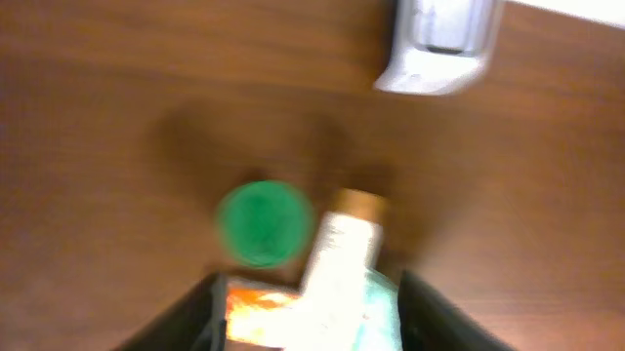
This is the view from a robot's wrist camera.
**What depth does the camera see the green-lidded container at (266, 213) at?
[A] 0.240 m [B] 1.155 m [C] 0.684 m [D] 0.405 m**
[A] 0.240 m

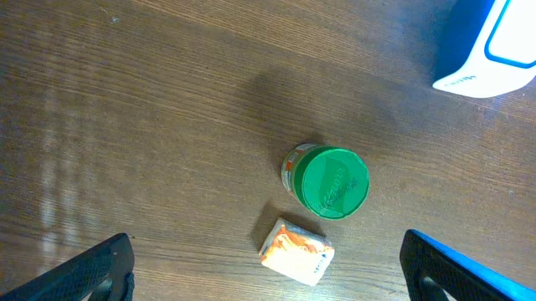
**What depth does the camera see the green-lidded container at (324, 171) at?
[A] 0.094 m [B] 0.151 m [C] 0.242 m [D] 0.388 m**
[C] 0.242 m

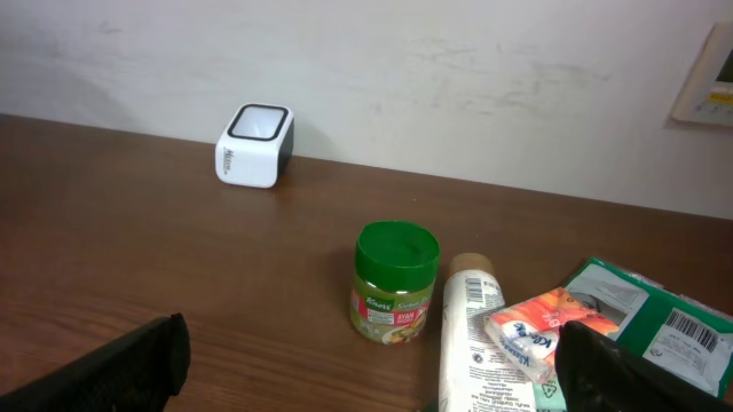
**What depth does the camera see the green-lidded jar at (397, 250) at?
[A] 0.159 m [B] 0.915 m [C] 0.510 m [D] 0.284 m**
[D] 0.284 m

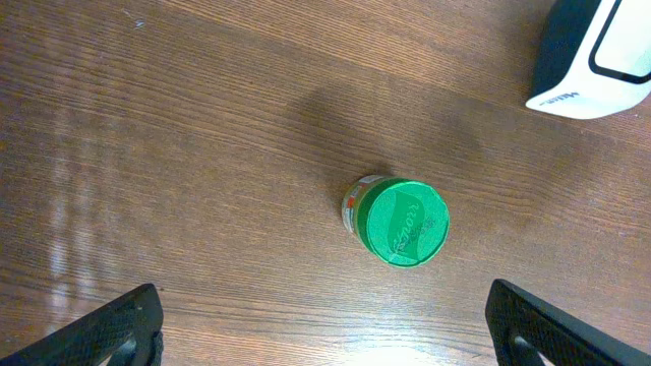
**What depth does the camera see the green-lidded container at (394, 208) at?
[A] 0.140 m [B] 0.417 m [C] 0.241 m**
[C] 0.241 m

